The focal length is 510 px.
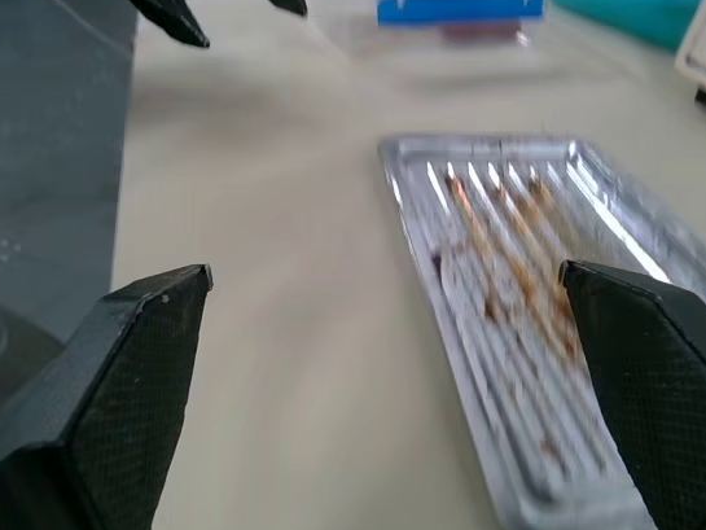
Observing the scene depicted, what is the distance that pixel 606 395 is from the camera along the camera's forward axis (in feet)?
0.28

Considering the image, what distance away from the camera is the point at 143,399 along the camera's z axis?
70 millimetres

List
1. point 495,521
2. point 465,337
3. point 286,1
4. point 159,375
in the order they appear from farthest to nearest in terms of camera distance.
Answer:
point 286,1, point 465,337, point 495,521, point 159,375

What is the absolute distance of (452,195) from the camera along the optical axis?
276 millimetres

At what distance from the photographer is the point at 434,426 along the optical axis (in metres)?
0.17

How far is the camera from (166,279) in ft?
0.28

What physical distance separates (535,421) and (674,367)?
0.11 meters

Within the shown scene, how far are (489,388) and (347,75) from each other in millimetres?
305

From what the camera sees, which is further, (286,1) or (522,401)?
(286,1)

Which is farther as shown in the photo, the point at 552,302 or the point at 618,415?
the point at 552,302

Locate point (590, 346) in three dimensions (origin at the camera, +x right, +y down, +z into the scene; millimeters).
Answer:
(43, 15, 92)

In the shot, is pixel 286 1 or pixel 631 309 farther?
pixel 286 1

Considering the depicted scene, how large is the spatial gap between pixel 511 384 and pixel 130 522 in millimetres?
143

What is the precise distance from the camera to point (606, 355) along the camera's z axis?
0.277 ft

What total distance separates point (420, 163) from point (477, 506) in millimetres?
196

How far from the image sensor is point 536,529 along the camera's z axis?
0.14 meters

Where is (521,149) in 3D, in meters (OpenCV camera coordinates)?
(0.103, -0.071, 0.308)

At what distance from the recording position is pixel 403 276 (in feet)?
0.76

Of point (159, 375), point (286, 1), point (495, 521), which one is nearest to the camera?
point (159, 375)

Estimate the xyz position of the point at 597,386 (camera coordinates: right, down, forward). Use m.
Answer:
(0.043, 0.021, 0.089)

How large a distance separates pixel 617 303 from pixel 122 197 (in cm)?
25.9

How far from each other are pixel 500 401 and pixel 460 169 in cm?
15.7

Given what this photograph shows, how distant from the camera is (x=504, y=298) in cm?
21.5
